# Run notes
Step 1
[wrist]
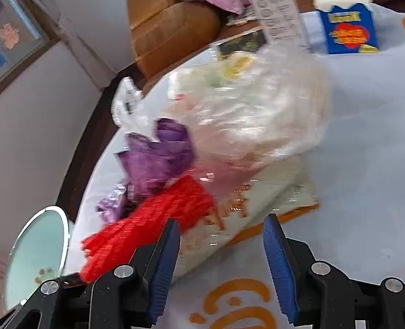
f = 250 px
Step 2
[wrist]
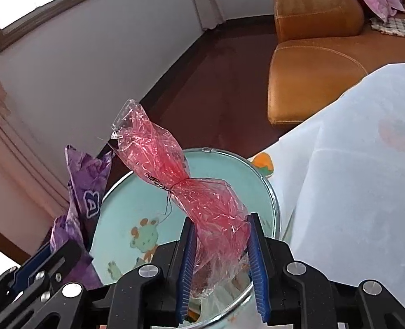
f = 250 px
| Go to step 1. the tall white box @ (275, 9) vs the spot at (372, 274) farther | the tall white box @ (275, 9) |
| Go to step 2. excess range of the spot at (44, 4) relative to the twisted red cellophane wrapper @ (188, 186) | 29.1 in |
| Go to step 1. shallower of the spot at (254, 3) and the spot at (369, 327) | the spot at (369, 327) |
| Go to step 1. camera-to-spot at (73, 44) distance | 82.1 in |
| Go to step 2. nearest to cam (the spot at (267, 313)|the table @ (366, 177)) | the spot at (267, 313) |
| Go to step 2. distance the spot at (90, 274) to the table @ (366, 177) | 10.0 in |
